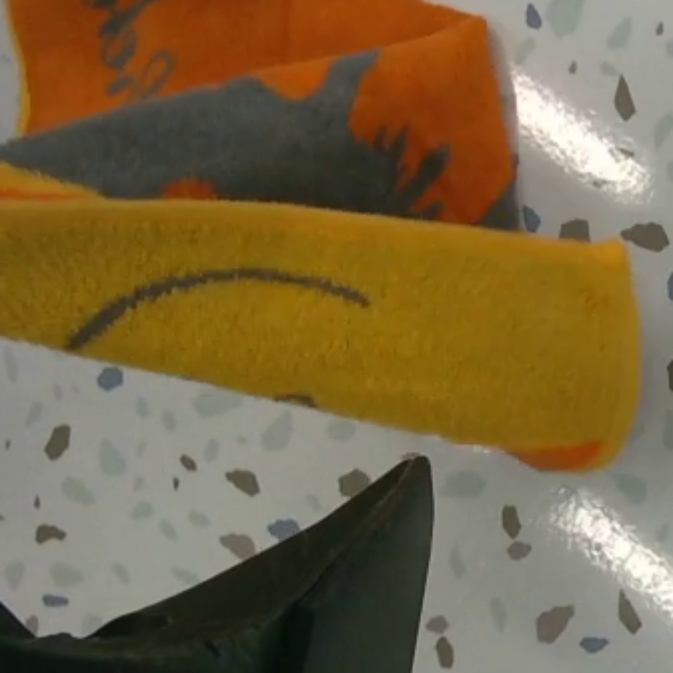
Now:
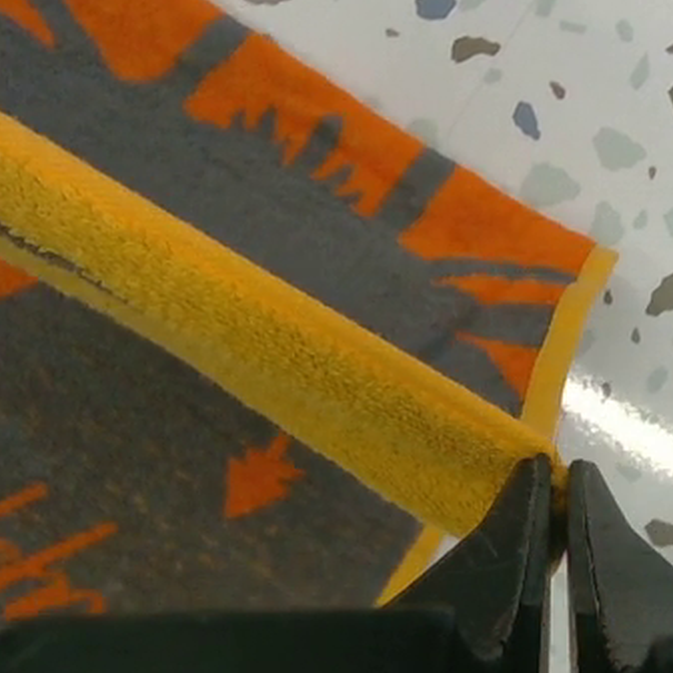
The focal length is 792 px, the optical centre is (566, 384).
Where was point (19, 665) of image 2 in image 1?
on the gripper
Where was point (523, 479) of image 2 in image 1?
on the gripper
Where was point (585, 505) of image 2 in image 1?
on the gripper
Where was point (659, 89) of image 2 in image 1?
out of view
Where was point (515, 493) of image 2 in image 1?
on the gripper
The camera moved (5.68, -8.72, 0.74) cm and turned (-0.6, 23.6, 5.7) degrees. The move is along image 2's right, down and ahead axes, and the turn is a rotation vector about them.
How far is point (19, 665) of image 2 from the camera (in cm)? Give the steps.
In image 1: it moves with the camera, so can't triangulate
Depth ≈ 3.2 cm
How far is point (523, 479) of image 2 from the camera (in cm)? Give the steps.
In image 1: it moves with the camera, so can't triangulate
Depth ≈ 13.0 cm
